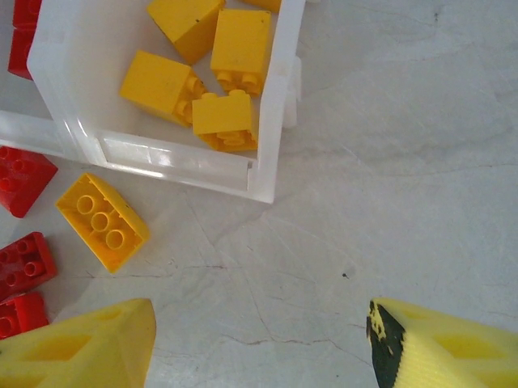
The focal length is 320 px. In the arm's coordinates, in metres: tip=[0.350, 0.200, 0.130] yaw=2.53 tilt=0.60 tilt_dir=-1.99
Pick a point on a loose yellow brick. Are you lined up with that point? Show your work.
Loose yellow brick: pixel (101, 220)
Where the gripper would land if it went straight down: (283, 272)
Gap right in the picture ~ -0.117 m
Gap up in the picture ~ 0.035 m
Picture right, in the arm's axes = (cos(yaw), sin(yaw)) = (cos(2.53), sin(2.53)) = (-0.819, 0.574)
Picture up, in the arm's axes = (-sin(yaw), cos(yaw)) = (-0.574, -0.819)
Move = gap right * picture right + gap up * picture up = -0.117 * (-0.819, 0.574) + 0.035 * (-0.574, -0.819) = (0.076, -0.096) m
New position = tip + move = (0.350, 0.200) + (0.076, -0.096) = (0.426, 0.104) m
Distance to move = sqrt(0.076**2 + (-0.096)**2) = 0.122 m
Lined up (within 0.02 m)? 0.122 >= 0.02, so no
